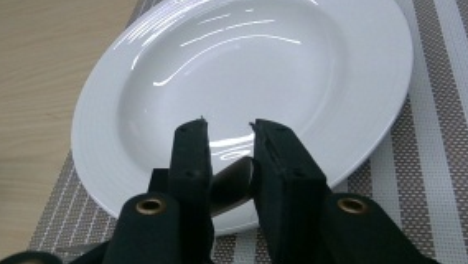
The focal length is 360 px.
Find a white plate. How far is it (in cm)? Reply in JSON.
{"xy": [276, 43], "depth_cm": 25.6}
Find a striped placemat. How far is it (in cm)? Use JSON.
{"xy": [452, 174], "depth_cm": 17.0}
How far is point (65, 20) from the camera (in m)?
0.442
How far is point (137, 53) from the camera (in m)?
0.277
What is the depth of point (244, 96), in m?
0.243
